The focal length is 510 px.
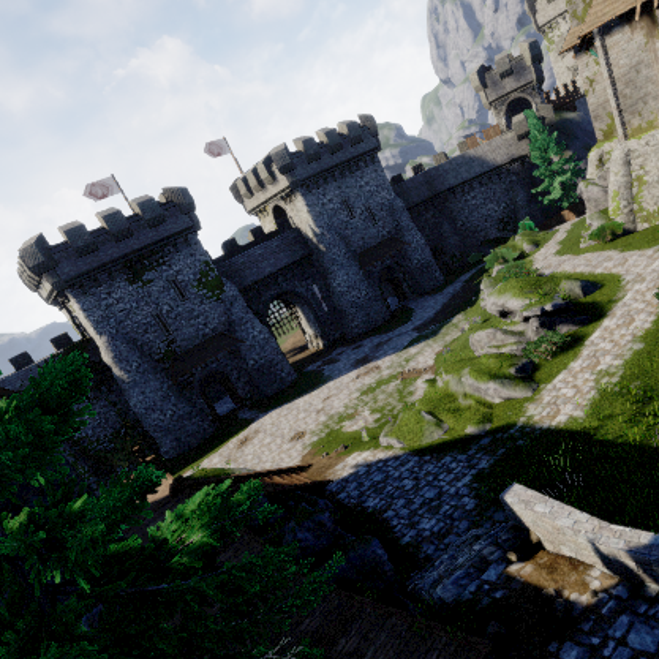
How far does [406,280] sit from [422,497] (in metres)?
38.2

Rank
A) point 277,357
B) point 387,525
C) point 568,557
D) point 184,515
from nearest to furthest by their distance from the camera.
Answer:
point 184,515 → point 568,557 → point 387,525 → point 277,357

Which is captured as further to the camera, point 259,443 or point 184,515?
point 259,443

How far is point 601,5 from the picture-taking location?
25.2 metres

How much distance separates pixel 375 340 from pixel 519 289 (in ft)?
69.4

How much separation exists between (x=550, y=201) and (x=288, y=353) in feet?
102

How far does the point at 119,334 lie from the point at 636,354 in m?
33.7

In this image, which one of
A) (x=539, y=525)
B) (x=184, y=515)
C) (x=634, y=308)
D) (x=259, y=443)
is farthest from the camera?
(x=259, y=443)

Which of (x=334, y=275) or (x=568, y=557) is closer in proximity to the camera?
(x=568, y=557)

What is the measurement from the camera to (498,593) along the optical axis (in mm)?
7783

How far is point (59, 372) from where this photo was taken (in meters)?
4.98

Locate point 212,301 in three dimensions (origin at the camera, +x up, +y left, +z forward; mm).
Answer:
(2022, 8914, 41927)

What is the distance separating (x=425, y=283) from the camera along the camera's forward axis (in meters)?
51.5

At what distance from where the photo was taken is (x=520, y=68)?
5105 cm

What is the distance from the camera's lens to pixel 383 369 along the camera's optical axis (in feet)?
112

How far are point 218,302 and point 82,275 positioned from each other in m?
9.28

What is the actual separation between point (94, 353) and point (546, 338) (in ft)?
109

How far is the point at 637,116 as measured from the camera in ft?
85.0

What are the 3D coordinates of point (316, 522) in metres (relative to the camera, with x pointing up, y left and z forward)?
(-4.85, 0.29, 12.38)

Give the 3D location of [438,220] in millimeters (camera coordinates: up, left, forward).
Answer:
(11760, -12161, 55792)

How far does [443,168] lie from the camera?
176 feet

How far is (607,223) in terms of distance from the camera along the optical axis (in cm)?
2693

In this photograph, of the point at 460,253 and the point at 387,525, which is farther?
the point at 460,253
